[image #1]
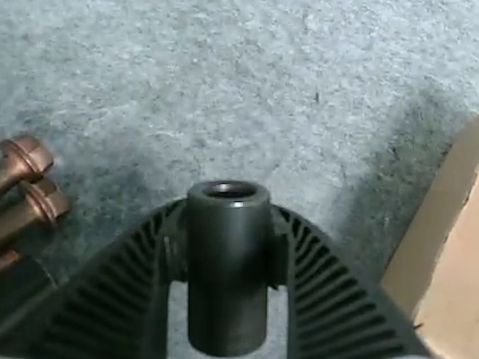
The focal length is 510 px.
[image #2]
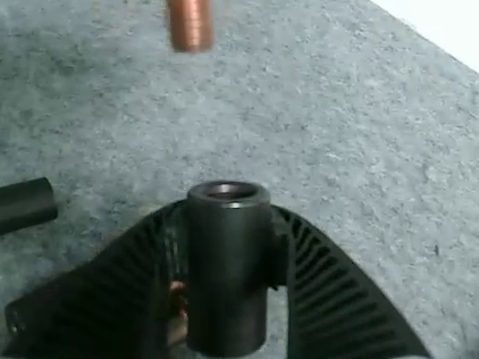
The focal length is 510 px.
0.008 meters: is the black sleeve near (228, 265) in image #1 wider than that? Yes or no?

Yes.

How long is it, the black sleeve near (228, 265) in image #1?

0.038 meters.

